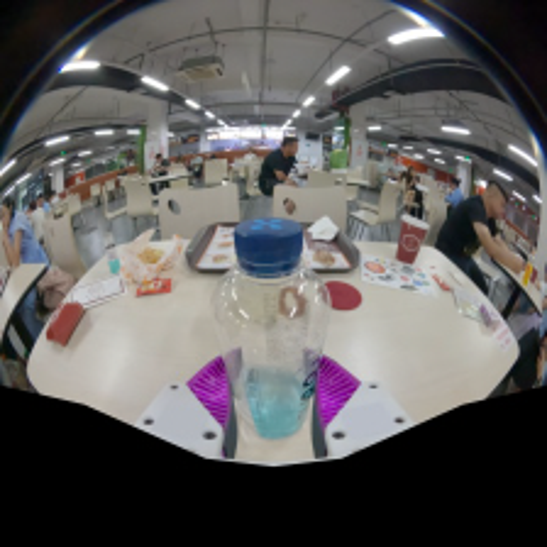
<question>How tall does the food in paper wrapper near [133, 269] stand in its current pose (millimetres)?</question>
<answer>roughly 63 millimetres</answer>
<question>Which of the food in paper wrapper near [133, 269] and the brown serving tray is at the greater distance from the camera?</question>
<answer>the brown serving tray</answer>
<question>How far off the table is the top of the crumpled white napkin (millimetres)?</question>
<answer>roughly 42 millimetres</answer>
